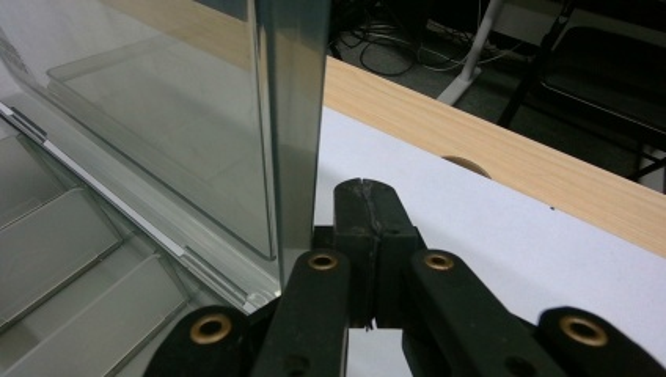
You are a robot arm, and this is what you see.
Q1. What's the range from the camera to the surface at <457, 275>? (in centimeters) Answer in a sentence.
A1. The surface at <457, 275> appears at a camera distance of 6 centimeters.

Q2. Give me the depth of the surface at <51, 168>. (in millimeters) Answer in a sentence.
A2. From where the picture was taken, the surface at <51, 168> is about 169 millimeters away.

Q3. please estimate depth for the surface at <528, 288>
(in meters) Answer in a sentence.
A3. In camera coordinates, the surface at <528, 288> has a depth of 0.17 meters.

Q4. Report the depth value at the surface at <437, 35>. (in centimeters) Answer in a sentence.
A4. In camera coordinates, the surface at <437, 35> has a depth of 182 centimeters.

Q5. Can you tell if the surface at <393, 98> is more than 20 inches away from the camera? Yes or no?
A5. no

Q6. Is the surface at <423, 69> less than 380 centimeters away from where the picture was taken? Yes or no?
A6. yes

